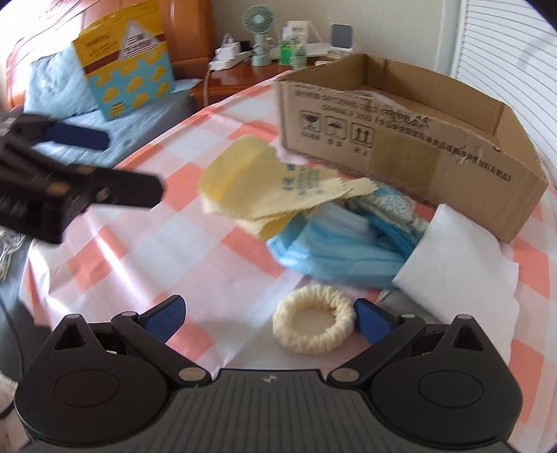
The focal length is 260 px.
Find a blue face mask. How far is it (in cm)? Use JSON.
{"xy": [329, 244], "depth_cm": 14.9}
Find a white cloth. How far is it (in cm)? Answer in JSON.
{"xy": [457, 271], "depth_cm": 12.9}
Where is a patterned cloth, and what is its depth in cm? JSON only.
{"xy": [118, 260], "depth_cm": 18.9}
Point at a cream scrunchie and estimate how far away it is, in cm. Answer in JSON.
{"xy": [316, 296], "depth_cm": 15.0}
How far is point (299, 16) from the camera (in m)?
0.664
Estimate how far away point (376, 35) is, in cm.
64.8
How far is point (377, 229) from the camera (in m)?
0.165
